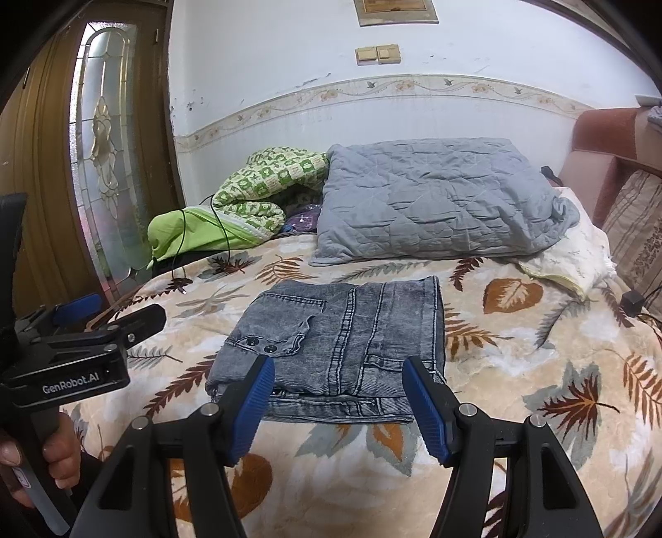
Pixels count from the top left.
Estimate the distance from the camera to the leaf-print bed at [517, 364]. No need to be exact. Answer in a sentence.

It's 24 centimeters away.

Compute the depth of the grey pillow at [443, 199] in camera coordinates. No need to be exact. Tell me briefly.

Somewhere near 48 centimeters.

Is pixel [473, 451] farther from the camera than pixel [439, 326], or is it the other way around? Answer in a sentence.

Pixel [439, 326] is the more distant one.

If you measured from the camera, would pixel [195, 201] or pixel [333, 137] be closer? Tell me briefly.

Should be pixel [333, 137].

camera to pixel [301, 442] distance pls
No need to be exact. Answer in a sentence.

That's 20 centimeters.

